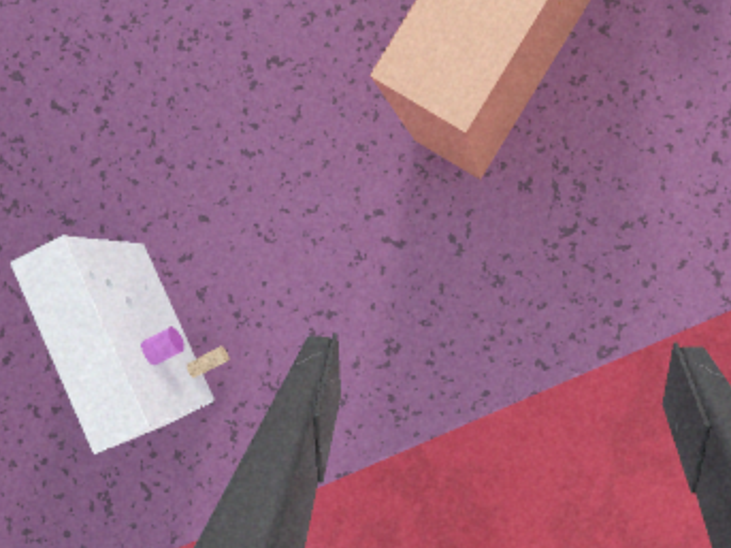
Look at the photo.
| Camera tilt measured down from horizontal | 80° |
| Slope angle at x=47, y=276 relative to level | 0° |
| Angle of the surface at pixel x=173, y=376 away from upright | 0° |
